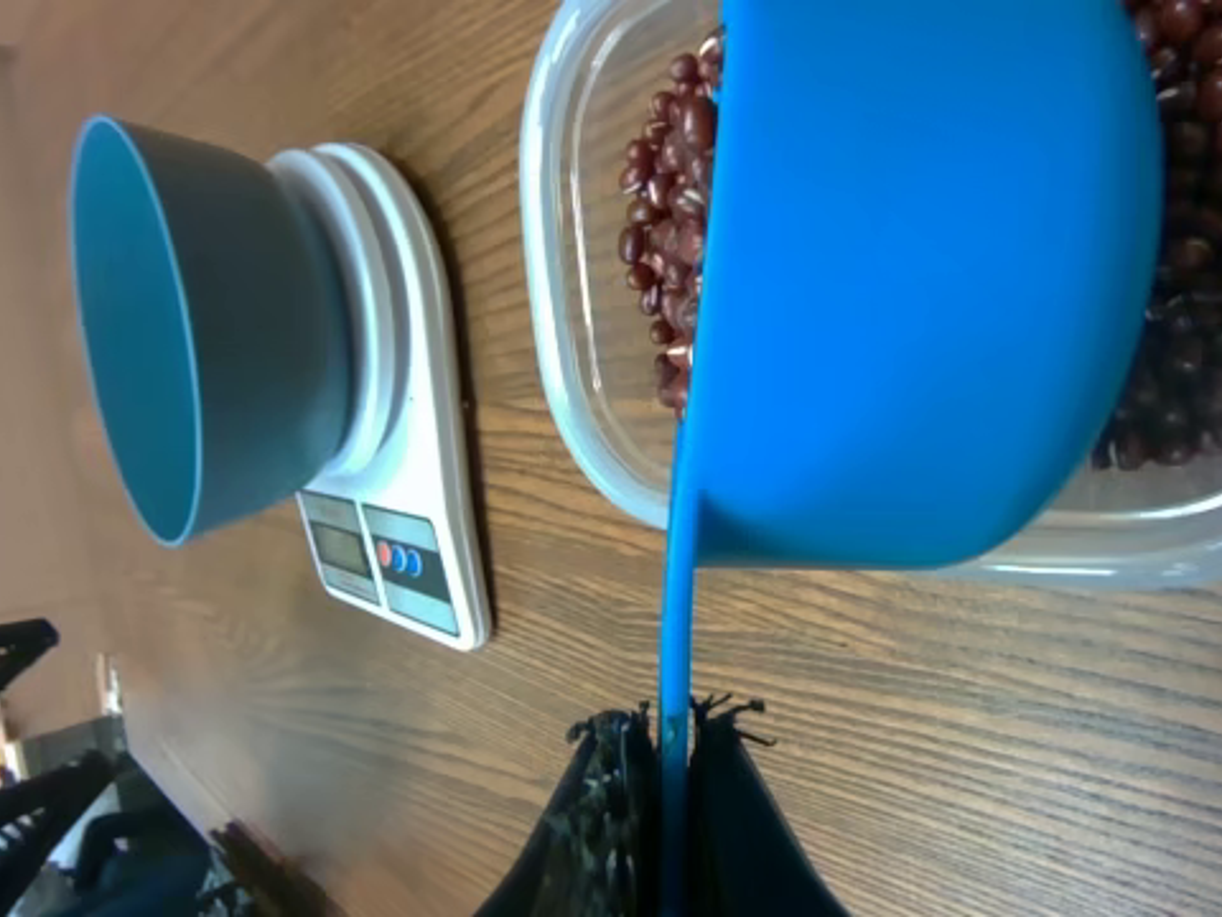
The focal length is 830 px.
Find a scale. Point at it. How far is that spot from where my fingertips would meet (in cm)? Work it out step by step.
Where the fingertips would meet: pixel (684, 758), depth ≈ 9.5 cm
Scale: pixel (390, 523), depth ≈ 37.3 cm
Ahead = object depth - fingertip depth = 37.3 - 9.5 = 27.8 cm
Right of the fingertips ≈ -13.3 cm
Down from the fingertips ≈ -0.4 cm
Total distance = √(ahead² + right² + down²) = √(27.8² + (-13.3)² + (-0.4)²) = 30.8 cm
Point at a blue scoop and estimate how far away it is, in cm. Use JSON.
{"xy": [938, 202], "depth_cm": 8.9}
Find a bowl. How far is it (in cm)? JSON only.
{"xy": [1159, 526], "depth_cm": 11.1}
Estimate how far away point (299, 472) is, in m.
0.332
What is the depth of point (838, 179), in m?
0.088
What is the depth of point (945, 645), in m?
0.212
